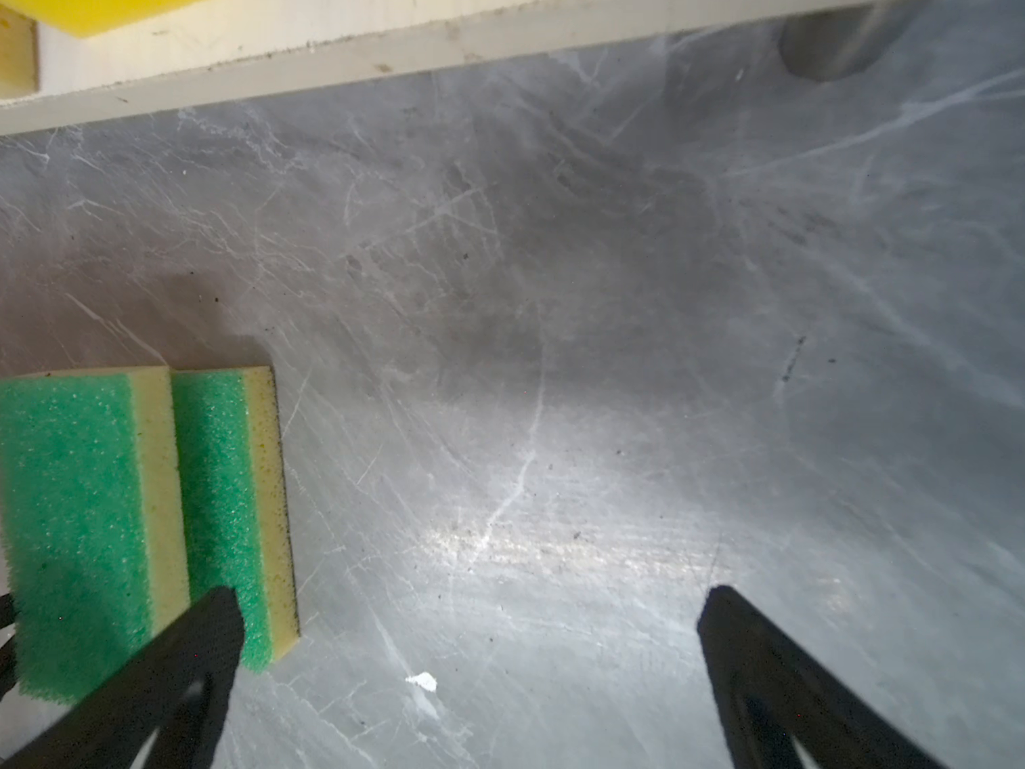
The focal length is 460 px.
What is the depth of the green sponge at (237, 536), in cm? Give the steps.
True size ≈ 11.4 cm
Edge pixels: (221, 370), (250, 668)
Apparent size = √((250 - 221)² + (668 - 370)²) = 299 px
Depth = focal length × true size / apparent size = 460 × 11.4 / 299 = 17.5 cm
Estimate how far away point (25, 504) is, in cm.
16.6
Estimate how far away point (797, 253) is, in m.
0.126
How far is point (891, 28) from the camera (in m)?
0.102
